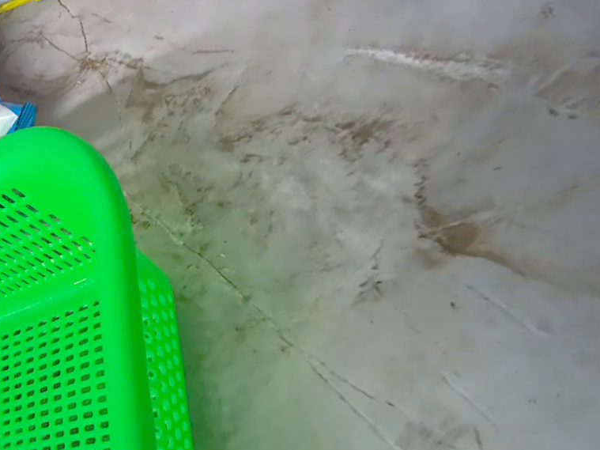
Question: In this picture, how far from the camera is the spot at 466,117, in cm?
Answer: 25.3 centimetres.

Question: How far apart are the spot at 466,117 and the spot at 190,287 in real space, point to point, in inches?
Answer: Around 5.5 inches, point to point.

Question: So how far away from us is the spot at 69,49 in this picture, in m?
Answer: 0.362 metres.

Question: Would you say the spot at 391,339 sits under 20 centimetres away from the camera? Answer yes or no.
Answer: no

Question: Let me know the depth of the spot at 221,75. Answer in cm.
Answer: Around 30.5 centimetres.

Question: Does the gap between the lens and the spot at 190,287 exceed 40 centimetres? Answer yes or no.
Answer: no

